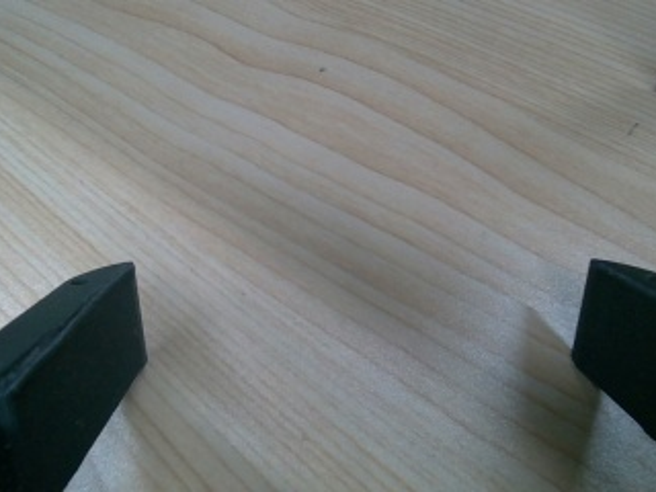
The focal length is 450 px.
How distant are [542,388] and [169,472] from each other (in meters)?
0.067

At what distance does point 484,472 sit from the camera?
0.247 ft

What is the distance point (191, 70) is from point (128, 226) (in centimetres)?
4.9

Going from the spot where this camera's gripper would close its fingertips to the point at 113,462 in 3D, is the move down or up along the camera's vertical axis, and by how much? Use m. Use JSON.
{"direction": "down", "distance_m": 0.029}

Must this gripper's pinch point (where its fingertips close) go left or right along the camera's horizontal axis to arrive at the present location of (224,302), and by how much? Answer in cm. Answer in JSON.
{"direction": "left", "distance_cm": 2.6}

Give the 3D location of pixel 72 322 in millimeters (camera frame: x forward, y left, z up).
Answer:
(57, 33, -10)

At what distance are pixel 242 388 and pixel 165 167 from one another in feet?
0.180

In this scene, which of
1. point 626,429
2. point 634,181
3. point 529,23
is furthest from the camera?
point 529,23

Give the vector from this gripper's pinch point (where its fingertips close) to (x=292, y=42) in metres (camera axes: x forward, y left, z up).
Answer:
(0.010, 0.015, 0.065)

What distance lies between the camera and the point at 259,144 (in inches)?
4.20

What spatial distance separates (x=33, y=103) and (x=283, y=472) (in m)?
0.108

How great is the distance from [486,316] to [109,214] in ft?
0.271

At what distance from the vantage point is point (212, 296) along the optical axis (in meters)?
0.089

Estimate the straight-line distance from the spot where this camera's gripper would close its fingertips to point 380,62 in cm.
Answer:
5.9

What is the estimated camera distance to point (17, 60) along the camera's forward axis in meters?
0.119

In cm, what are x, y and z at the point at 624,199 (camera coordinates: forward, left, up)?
(10.0, -6.5, 1.0)

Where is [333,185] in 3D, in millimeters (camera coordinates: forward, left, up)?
(101, -1, 14)

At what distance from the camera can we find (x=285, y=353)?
0.084 m

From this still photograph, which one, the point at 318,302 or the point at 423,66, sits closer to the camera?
the point at 318,302

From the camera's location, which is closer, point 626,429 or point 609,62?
point 626,429

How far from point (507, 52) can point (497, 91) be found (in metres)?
0.015

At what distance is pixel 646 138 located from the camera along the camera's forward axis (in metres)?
0.108

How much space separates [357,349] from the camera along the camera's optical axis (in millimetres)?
85

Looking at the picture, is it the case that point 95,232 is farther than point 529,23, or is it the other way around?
point 529,23

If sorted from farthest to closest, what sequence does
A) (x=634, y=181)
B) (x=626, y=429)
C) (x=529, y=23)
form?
1. (x=529, y=23)
2. (x=634, y=181)
3. (x=626, y=429)

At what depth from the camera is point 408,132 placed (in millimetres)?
108

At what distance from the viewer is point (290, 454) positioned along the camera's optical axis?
0.076 meters
